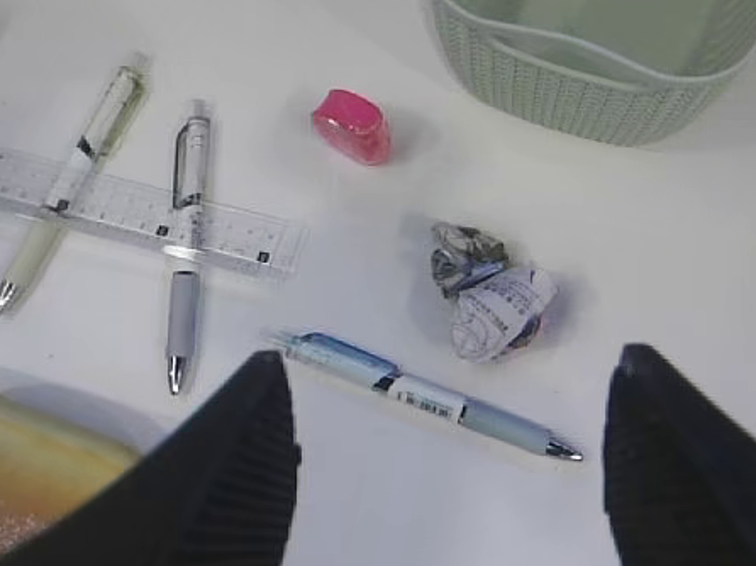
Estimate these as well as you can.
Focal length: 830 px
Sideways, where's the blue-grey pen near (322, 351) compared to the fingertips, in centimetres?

5.1 cm to the left

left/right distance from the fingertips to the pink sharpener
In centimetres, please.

4.0 cm to the left

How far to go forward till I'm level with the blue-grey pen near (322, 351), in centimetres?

~21.4 cm

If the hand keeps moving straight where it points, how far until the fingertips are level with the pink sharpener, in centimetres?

~27.3 cm

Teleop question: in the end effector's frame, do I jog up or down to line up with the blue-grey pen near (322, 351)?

down

